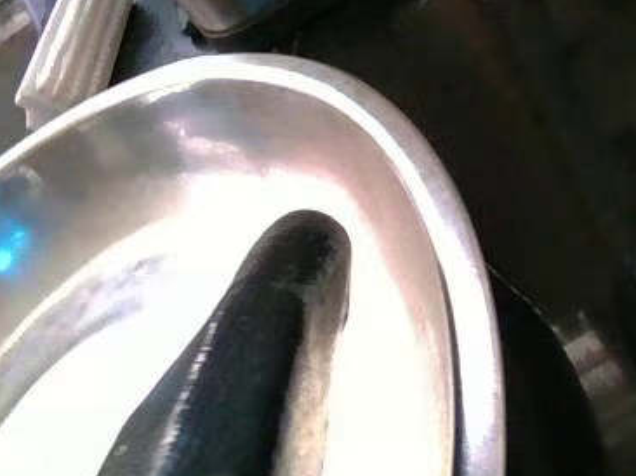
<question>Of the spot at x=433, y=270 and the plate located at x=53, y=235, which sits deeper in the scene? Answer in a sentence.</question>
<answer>Between the plate located at x=53, y=235 and the spot at x=433, y=270, the one that lies farther from the camera is the plate located at x=53, y=235.</answer>
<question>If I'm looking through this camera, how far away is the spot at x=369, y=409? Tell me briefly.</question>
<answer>The spot at x=369, y=409 sits 12.1 cm from the camera.</answer>
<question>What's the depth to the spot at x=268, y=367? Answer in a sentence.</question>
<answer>The distance from the camera to the spot at x=268, y=367 is 6.7 cm.</answer>
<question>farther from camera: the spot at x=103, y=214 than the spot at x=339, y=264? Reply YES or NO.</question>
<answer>YES.</answer>
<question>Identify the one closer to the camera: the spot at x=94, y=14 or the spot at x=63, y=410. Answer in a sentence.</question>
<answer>Between the spot at x=94, y=14 and the spot at x=63, y=410, the one that comes first in depth is the spot at x=63, y=410.</answer>
